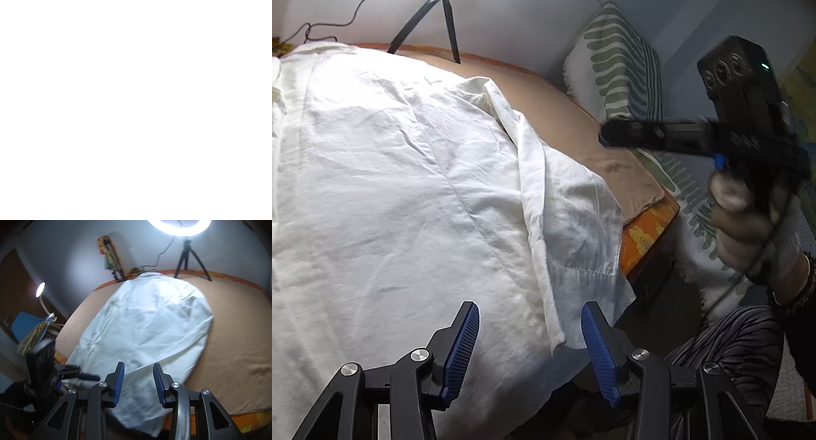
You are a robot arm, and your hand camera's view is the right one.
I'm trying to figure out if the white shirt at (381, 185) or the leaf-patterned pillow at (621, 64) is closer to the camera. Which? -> the white shirt
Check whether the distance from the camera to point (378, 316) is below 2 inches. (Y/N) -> N
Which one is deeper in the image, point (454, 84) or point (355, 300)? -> point (454, 84)
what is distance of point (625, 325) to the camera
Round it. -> 27 inches
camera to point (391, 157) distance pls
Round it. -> 6 inches
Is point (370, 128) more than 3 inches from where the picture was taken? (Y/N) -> Y
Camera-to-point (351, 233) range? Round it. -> 4 inches
